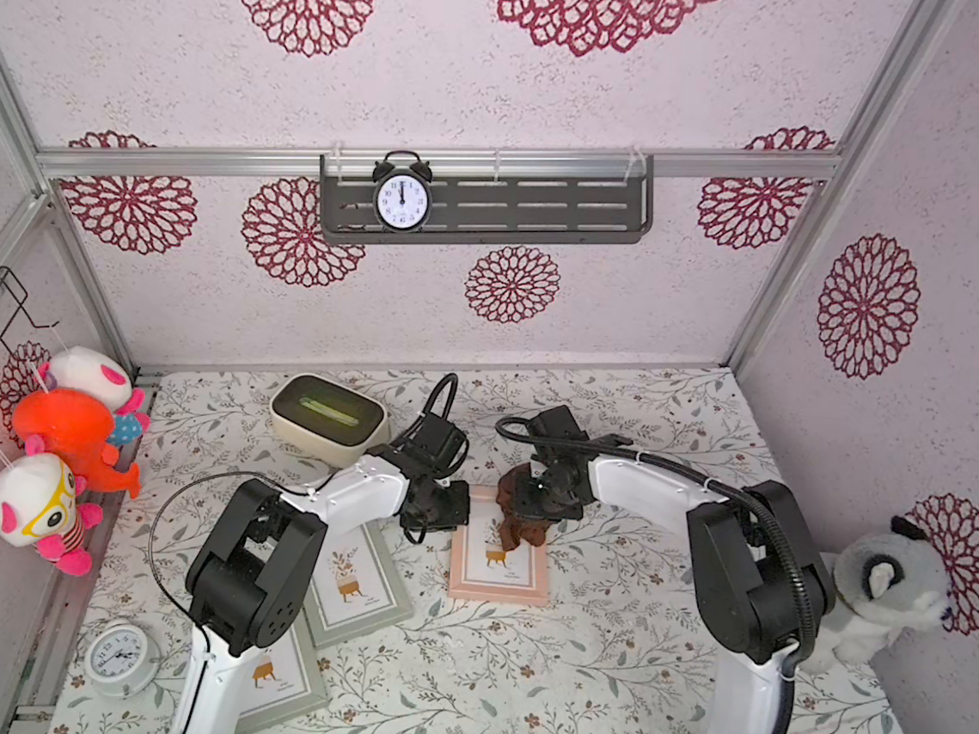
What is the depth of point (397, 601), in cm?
92.0
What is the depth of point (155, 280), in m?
1.118
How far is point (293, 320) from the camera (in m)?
1.204
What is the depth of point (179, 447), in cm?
112.6
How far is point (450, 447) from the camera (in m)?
0.837
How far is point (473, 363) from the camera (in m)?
1.277
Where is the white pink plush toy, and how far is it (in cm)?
(89, 371), 95.8 cm
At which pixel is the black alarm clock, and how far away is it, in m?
(402, 180), 0.907 m
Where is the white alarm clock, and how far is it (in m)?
(123, 657), 0.847 m
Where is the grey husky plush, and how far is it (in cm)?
(897, 582), 73.9 cm
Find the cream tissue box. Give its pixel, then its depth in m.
(313, 418), 1.079 m
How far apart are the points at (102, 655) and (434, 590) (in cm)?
46.1
